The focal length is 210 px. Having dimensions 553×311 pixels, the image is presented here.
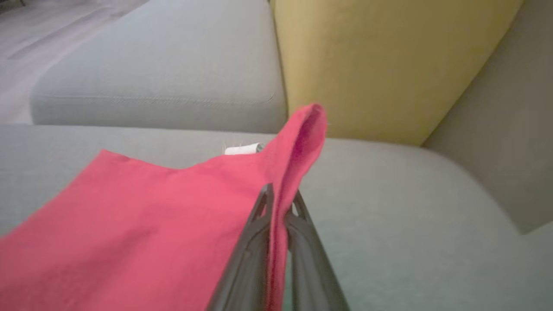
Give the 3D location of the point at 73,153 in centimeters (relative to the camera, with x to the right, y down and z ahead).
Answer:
(-26.4, -2.5, 26.8)

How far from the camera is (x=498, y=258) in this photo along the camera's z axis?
241 mm

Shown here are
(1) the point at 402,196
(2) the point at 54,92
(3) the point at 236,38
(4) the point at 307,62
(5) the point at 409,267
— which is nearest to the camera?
(5) the point at 409,267

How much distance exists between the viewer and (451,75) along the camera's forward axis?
346 mm

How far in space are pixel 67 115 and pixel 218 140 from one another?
1.124ft

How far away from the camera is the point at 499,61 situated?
335mm

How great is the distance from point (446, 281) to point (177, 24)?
947mm

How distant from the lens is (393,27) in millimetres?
291

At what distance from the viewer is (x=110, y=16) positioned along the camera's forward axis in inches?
73.76

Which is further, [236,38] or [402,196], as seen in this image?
[236,38]

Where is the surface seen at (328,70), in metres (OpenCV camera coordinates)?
(0.084, -0.166, 0.345)

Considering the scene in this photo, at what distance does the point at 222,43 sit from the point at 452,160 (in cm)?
66.8

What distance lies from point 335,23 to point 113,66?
0.483 meters

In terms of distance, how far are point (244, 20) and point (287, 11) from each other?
0.352 m

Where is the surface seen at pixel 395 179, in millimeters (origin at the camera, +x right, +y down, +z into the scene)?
(175, 11, 312)

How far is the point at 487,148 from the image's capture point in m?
0.361

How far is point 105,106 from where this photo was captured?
1.362 ft

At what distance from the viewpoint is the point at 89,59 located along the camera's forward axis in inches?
19.22

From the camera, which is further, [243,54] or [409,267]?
[243,54]

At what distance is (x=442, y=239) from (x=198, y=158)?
1.057 ft

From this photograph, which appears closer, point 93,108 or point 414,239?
point 414,239

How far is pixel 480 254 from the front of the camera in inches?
9.44

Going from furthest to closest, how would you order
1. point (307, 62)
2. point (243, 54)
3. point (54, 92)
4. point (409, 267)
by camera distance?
point (243, 54) > point (54, 92) > point (307, 62) > point (409, 267)
